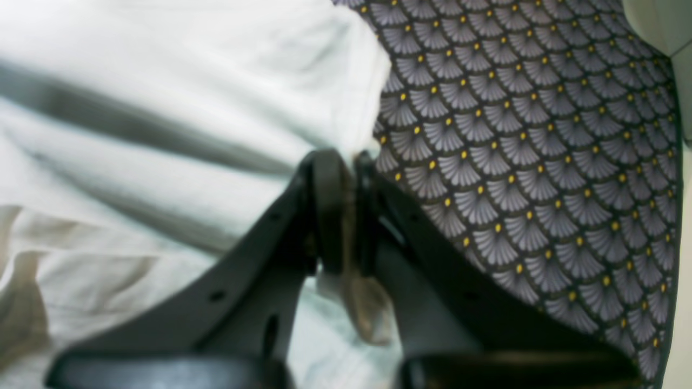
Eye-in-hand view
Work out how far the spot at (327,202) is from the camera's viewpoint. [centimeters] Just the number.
9.5

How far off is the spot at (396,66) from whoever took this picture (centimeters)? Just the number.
22.1

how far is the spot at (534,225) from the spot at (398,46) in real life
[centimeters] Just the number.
16.4

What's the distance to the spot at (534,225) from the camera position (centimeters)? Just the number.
20.5

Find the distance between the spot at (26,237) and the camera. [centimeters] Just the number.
14.3

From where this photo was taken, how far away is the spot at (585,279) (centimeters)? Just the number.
20.0

